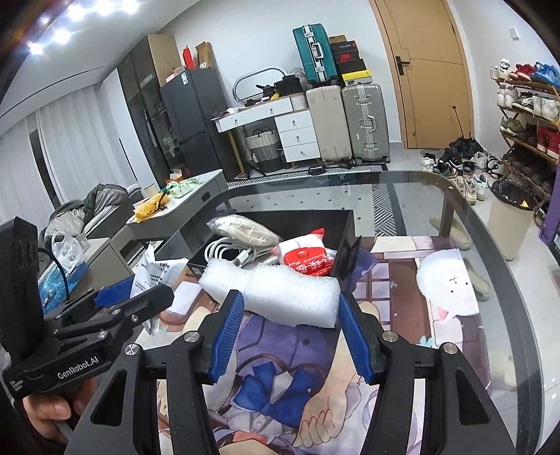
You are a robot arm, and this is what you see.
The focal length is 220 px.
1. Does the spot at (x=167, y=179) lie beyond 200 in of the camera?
no
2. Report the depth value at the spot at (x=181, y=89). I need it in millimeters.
That's 1640 mm.
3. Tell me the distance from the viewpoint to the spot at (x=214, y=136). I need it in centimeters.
199.8 cm or so.
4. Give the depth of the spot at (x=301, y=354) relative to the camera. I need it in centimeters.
Roughly 19.3 cm from the viewpoint.
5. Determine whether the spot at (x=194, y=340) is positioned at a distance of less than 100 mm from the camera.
yes
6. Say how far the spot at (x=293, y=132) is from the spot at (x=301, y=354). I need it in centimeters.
Around 196.5 cm.
